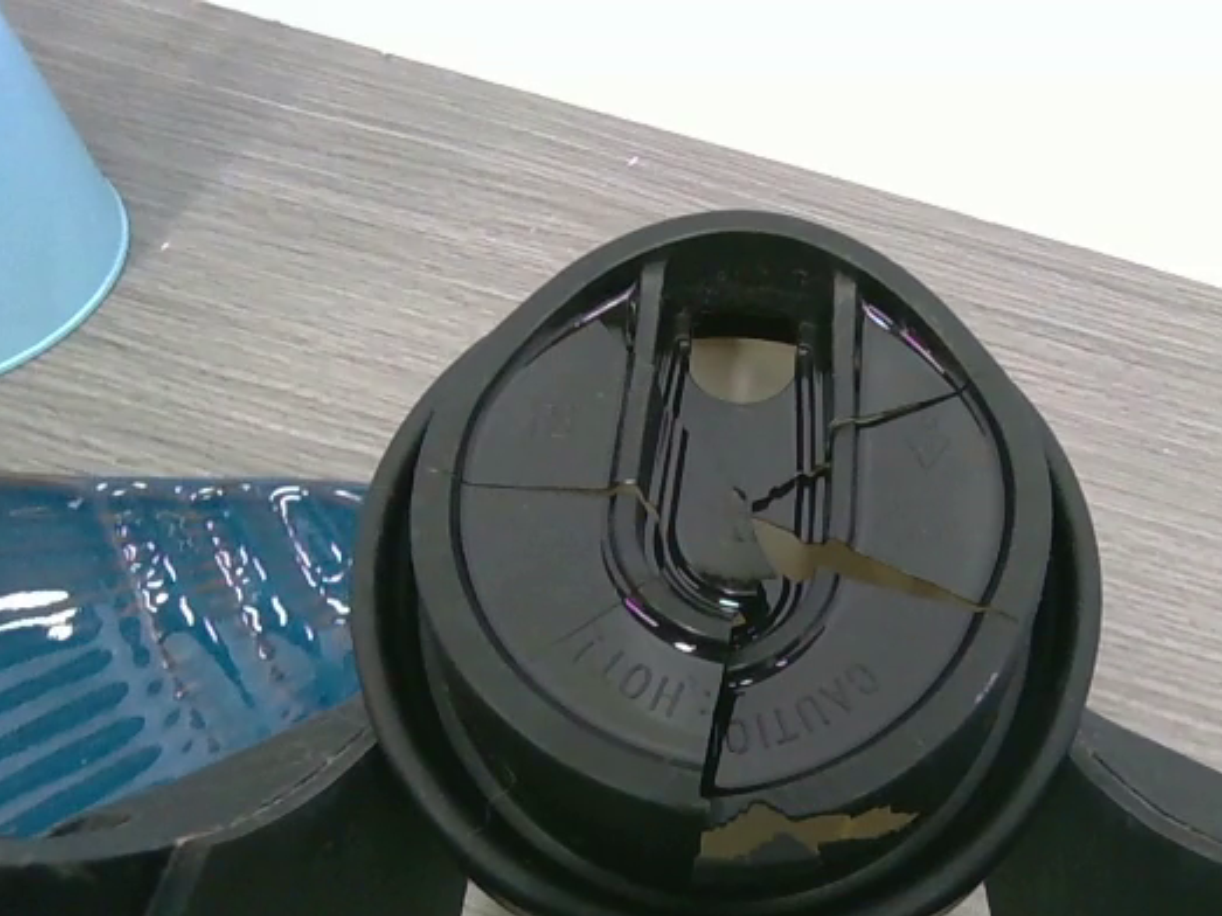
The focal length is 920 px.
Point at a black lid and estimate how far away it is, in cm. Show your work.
Position in the image: (709, 531)
Opposite edges: (436, 812), (1000, 373)
Size in pixels = sqrt((1000 - 436)^2 + (812 - 373)^2) = 715 px
Real size: about 7.7 cm
Depth = focal length * real size / size in pixels = 920 * 7.7 / 715 = 9.9 cm
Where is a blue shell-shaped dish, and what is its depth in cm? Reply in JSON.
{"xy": [169, 613], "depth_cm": 19.0}
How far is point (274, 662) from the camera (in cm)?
18.8
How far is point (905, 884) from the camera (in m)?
0.09
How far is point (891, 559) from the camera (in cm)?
9.4
